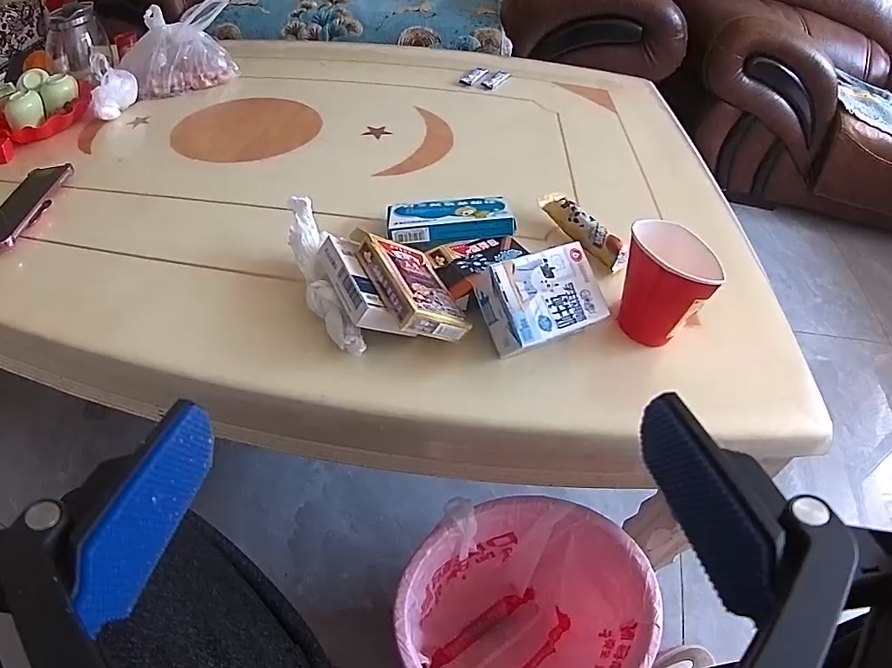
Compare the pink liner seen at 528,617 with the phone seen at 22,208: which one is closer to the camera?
I'd say the phone.
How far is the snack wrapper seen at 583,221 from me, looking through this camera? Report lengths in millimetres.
Somewhere near 500 millimetres.
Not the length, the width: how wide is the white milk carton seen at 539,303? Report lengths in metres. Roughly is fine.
That'd be about 0.07 metres.
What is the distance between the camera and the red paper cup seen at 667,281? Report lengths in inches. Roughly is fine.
Its depth is about 14 inches.
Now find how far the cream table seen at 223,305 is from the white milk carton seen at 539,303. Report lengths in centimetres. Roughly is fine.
It comes to 26 centimetres.
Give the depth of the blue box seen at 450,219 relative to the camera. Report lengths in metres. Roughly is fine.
Somewhere near 0.47 metres.
